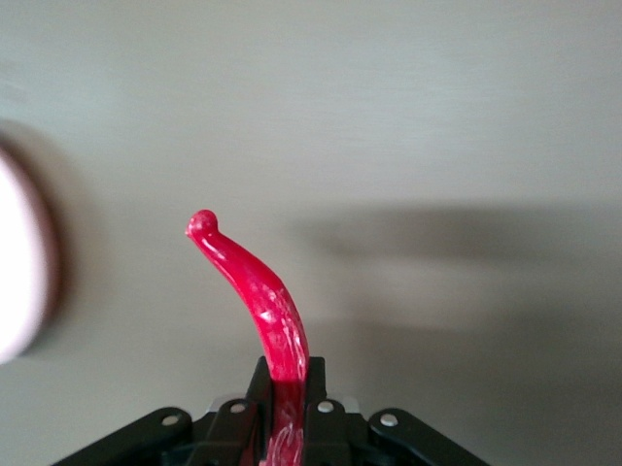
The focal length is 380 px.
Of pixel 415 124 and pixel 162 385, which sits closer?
pixel 415 124

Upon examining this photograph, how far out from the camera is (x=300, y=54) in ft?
0.683

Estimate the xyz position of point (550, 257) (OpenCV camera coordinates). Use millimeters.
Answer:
(122, 11, 192)

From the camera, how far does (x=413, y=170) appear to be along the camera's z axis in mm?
203

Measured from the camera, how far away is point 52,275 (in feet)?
0.910

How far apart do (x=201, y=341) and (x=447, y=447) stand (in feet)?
0.666

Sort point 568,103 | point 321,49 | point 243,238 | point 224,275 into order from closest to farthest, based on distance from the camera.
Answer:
point 224,275 < point 568,103 < point 321,49 < point 243,238

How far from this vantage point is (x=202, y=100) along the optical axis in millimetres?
230

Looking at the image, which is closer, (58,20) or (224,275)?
(224,275)

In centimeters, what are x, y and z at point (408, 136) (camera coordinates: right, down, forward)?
(5.1, -5.4, 20.1)

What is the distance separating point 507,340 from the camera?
8.11 inches

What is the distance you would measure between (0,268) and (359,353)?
280mm

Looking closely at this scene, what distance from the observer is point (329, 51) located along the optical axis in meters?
0.204

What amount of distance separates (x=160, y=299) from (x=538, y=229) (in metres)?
0.241

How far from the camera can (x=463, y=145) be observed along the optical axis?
0.194 meters

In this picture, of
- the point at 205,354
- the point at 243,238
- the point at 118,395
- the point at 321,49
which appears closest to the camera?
the point at 321,49

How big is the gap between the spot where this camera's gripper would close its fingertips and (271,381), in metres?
0.026

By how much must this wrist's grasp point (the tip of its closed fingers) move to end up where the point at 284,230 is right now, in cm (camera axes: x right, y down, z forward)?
(-0.8, -6.6, 6.7)

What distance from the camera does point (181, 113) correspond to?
235mm

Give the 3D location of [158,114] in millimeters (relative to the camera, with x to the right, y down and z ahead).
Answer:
(-99, -79, 240)

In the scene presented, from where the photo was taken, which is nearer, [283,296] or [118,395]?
[283,296]

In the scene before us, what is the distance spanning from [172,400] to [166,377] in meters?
0.019

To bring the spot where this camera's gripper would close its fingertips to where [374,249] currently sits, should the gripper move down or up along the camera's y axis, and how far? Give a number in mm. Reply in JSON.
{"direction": "up", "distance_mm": 55}

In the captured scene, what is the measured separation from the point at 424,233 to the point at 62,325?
0.287 metres

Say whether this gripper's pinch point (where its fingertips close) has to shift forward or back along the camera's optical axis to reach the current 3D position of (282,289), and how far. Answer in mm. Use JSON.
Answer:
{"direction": "back", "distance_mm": 30}

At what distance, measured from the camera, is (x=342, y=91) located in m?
0.206

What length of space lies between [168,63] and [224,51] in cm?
3.9
